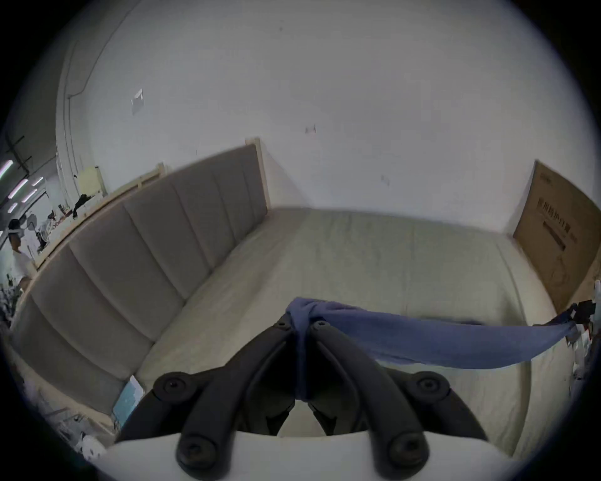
Q1. Is the spot at 187,181 farther from the camera than the spot at 389,255, or is it the other way around?
A1. The spot at 389,255.

Q2. Depth of the spot at 407,161 minus depth of the spot at 418,278? Roughly is fine.
A2. 17 cm.

Q3. Of the spot at 248,361 and the spot at 345,285, which one is farther from the camera?
A3. The spot at 345,285.

Q4. What is the depth value of the spot at 230,157? Roughly is fine.
A4. 57 cm.

Q5. Could you tell me how far apart the spot at 389,255 and the spot at 248,361 really are? Roughly is fine.
A5. 57 cm.

